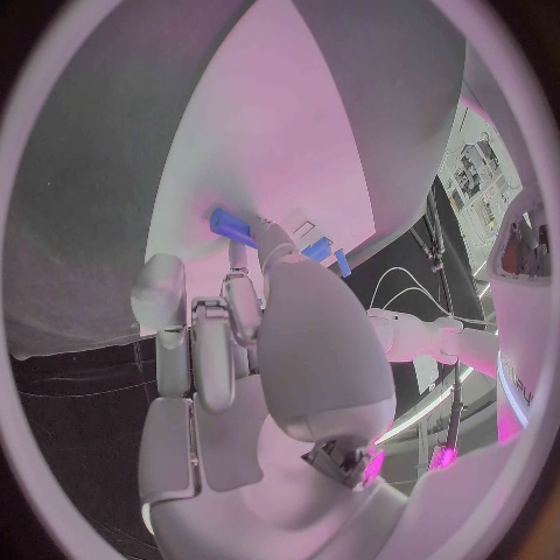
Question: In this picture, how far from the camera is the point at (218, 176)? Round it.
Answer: 3 inches

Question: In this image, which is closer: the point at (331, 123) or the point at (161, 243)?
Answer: the point at (331, 123)

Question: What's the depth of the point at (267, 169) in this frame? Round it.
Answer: 4 inches

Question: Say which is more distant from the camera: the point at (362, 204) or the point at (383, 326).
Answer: the point at (383, 326)

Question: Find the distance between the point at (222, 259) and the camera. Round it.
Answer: 6 inches

